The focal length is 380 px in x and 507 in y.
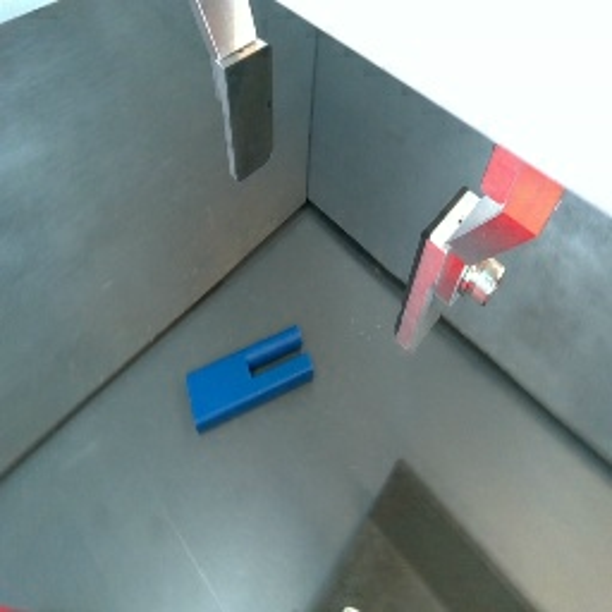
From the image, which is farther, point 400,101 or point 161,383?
point 400,101

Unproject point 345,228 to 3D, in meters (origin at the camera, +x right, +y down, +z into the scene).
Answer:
(0.048, -0.062, 0.387)

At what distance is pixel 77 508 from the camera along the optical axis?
0.898ft

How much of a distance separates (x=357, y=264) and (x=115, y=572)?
28.0 cm

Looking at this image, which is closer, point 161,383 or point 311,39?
point 161,383

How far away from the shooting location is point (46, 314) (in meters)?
0.29

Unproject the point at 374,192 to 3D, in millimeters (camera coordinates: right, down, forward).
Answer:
(75, -86, 371)

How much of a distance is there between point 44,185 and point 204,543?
0.775ft

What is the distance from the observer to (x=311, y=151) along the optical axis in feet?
1.34

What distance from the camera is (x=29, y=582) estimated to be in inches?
9.92

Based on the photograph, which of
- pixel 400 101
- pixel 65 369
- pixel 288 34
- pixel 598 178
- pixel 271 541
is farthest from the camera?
pixel 288 34

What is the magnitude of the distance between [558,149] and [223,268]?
1.056ft

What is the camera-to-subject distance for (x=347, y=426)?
0.988 ft

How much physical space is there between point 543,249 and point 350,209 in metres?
0.17

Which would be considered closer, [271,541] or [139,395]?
[271,541]

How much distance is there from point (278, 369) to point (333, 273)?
0.10 m

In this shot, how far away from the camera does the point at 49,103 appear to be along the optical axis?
0.29 metres

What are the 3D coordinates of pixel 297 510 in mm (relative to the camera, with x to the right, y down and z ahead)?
(-1, 110, 272)

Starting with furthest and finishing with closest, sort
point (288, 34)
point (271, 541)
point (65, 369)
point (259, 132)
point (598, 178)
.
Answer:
point (288, 34) > point (65, 369) > point (271, 541) > point (259, 132) > point (598, 178)

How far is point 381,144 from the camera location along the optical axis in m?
0.37

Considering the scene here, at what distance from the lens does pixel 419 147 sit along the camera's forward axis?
0.35 meters

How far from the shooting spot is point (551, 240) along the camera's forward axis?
29.6 cm

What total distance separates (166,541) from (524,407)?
29.1cm
